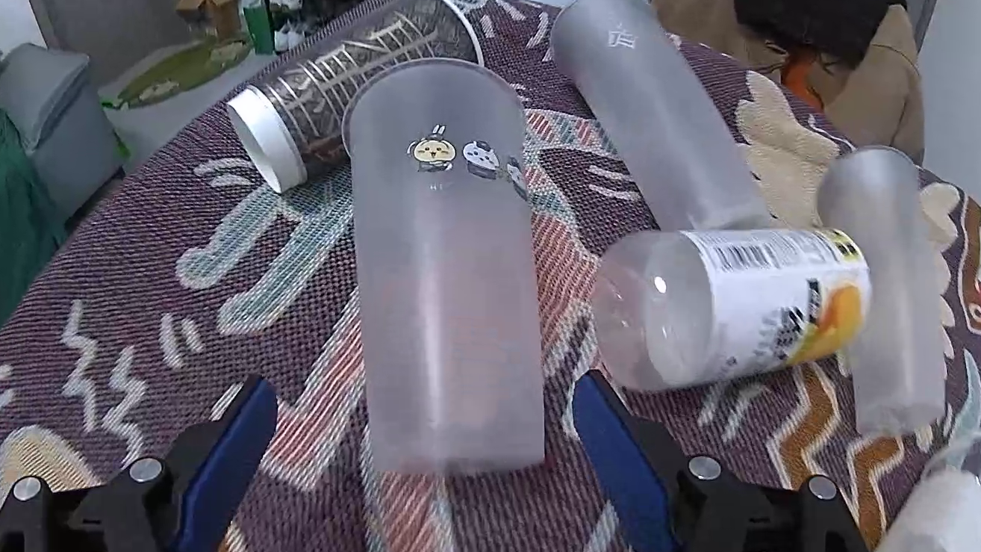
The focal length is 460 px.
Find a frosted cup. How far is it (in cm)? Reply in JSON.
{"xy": [446, 264], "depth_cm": 14.6}
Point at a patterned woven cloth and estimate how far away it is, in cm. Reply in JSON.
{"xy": [289, 308], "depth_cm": 20.8}
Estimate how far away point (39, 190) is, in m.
1.04
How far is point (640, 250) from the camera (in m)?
0.16
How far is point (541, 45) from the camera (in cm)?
33.6
